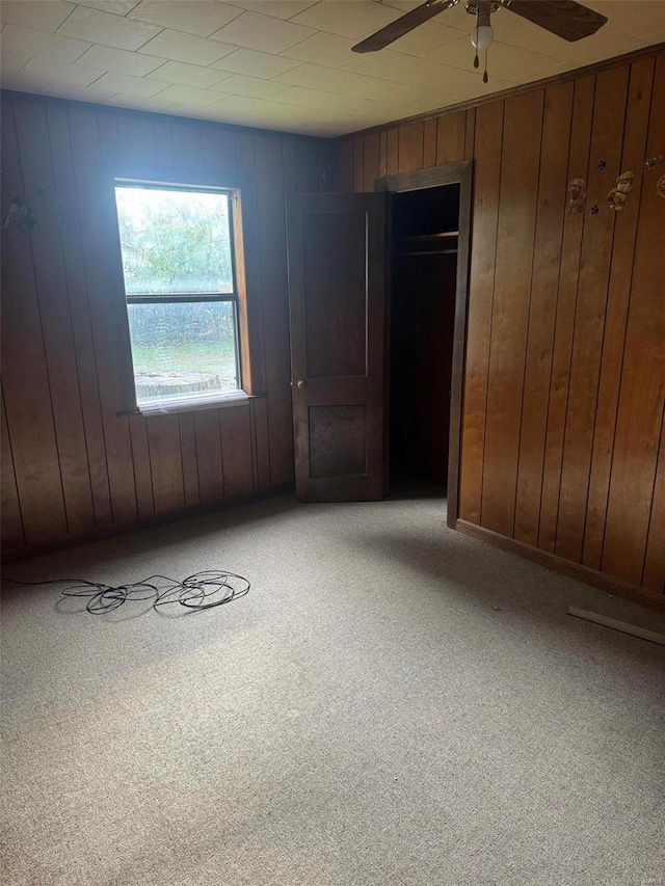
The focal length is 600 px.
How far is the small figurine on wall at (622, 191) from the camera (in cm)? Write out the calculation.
Edge pixels: (629, 171), (612, 210)
Physical size: about 20.0 cm
Size in the image = sqrt((629 - 612)^2 + (210 - 171)^2) = 43 px
Distance = focal length * physical size / size in the image = 600 * 20.0 / 43 = 279.1 cm
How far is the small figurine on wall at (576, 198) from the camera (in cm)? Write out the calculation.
Edge pixels: (577, 178), (577, 213)
Physical size: about 17.7 cm
Size in the image = 213 - 178 = 35 px
Distance = focal length * physical size / size in the image = 600 * 17.7 / 35 = 303.4 cm
